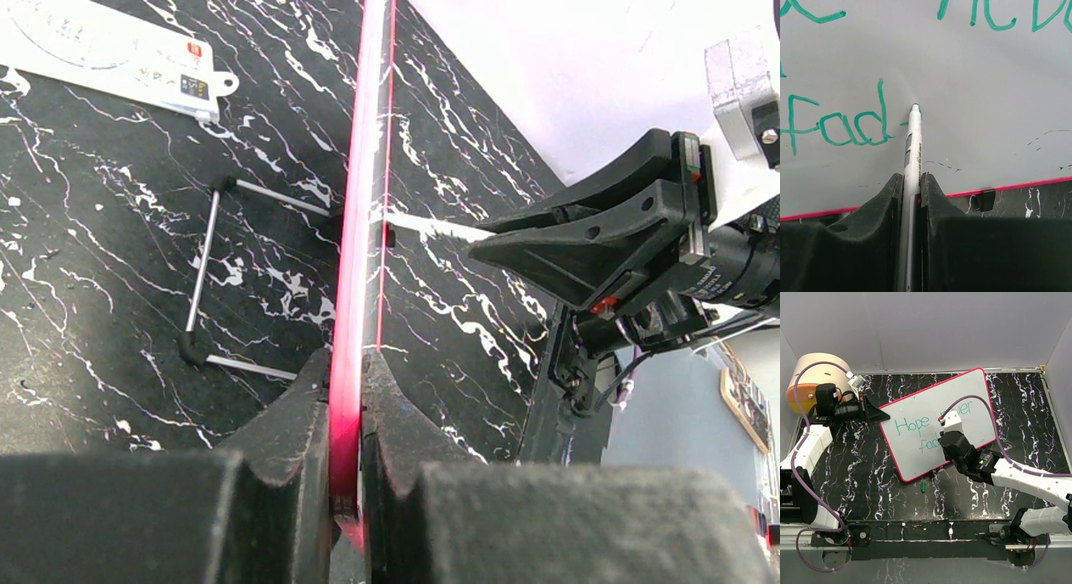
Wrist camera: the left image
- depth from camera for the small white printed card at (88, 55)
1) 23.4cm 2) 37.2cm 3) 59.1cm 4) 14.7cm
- 2) 37.2cm
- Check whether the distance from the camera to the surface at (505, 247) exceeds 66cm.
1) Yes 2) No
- 2) No
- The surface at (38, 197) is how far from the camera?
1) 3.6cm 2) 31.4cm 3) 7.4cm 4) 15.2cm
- 2) 31.4cm
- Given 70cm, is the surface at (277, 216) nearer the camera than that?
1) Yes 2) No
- 1) Yes
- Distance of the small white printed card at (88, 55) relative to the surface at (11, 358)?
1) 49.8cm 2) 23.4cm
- 2) 23.4cm
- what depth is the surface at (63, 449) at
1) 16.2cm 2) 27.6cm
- 2) 27.6cm
